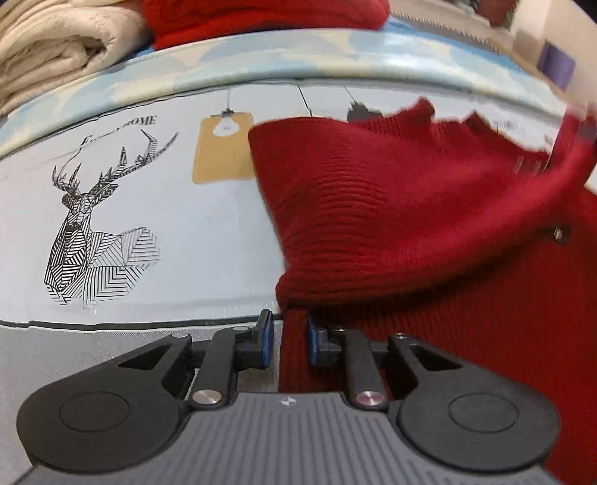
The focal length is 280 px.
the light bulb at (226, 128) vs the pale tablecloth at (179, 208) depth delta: 0.060 m
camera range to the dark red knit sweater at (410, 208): 0.177 m
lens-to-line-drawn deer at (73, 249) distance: 0.192 m
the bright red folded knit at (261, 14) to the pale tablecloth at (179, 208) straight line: 0.528 m
